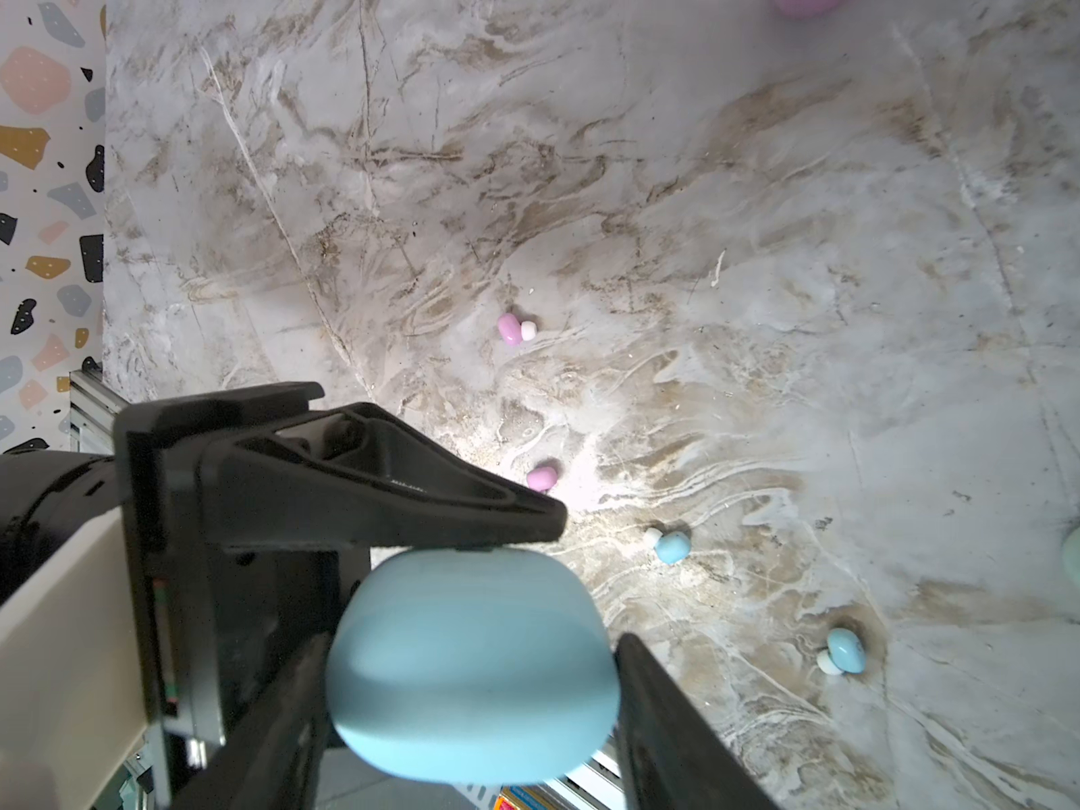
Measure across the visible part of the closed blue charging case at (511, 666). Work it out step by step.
Physical span ≈ 5.7 cm
Opposite edges: (326, 670), (615, 664)
Span in pixels = √((615 - 326)² + (670 - 664)²) = 289 px
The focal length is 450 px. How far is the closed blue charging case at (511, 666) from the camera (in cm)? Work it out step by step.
Distance from the camera = focal length × physical span / span in pixels = 450 × 5.7 / 289 = 8.9 cm
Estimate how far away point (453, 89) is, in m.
0.308
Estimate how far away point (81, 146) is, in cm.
52.9
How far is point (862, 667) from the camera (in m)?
0.246
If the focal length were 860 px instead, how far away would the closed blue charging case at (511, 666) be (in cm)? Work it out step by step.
Distance from the camera = focal length × physical span / span in pixels = 860 × 5.7 / 289 = 17.0 cm
